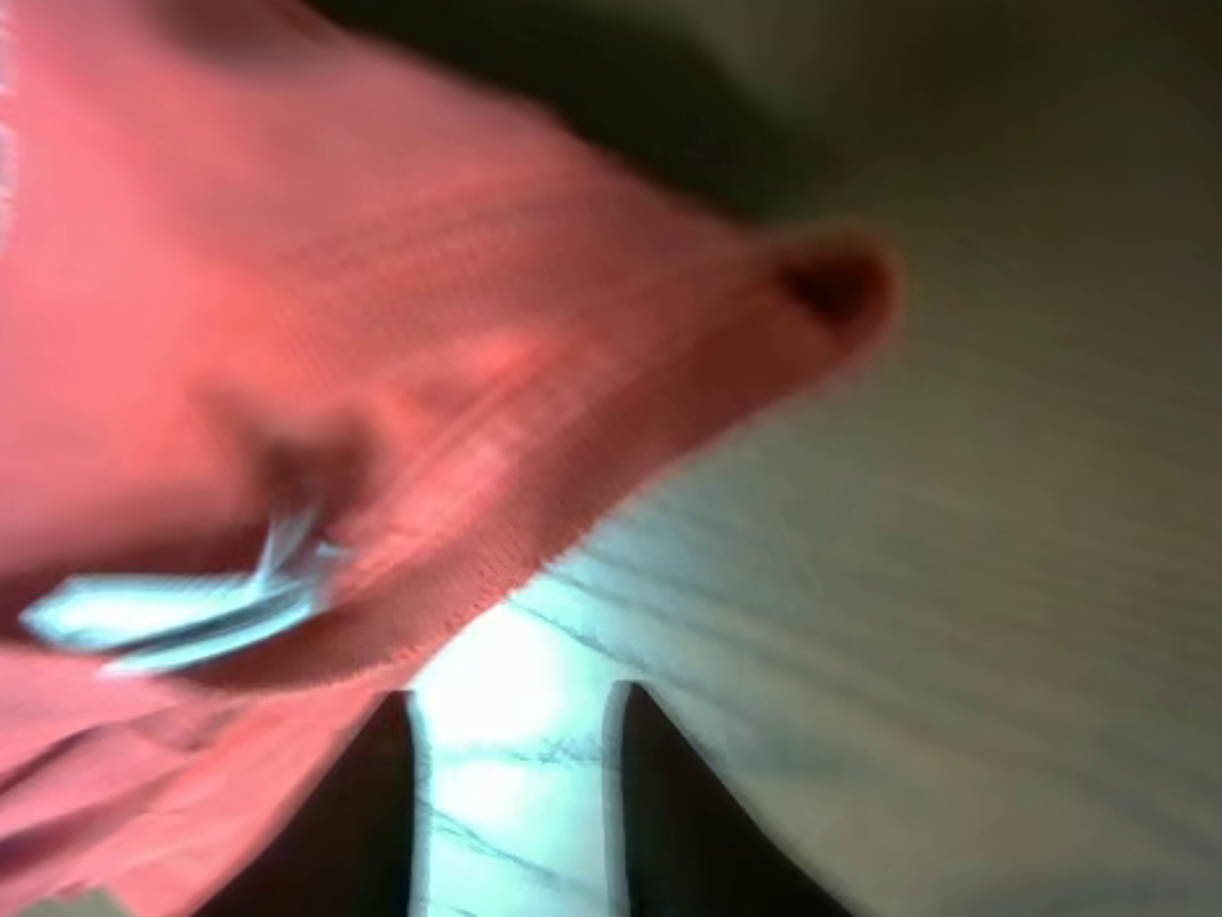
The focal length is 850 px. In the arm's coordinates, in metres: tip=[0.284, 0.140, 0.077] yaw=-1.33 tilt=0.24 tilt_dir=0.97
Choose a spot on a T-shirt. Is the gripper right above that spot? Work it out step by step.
T-shirt: pixel (157, 274)
Where the gripper would land: (581, 503)
Error right in the picture ≈ -0.060 m
Error up in the picture ≈ 0.050 m
Picture right, in the arm's axes = (cos(yaw), sin(yaw)) = (cos(-1.33), sin(-1.33)) = (0.238, -0.971)
Picture up, in the arm's axes = (-sin(yaw), cos(yaw)) = (0.971, 0.238)
Move = error right × picture right + error up × picture up = -0.060 × (0.238, -0.971) + 0.050 × (0.971, 0.238) = (0.034, 0.070) m
Target = tip + move = (0.284, 0.140) + (0.034, 0.070) = (0.318, 0.210) m
Distance to move = √(0.034² + 0.070²) = 0.078 m
Lined up (within 0.02 m)? 0.078 ≥ 0.02, so no
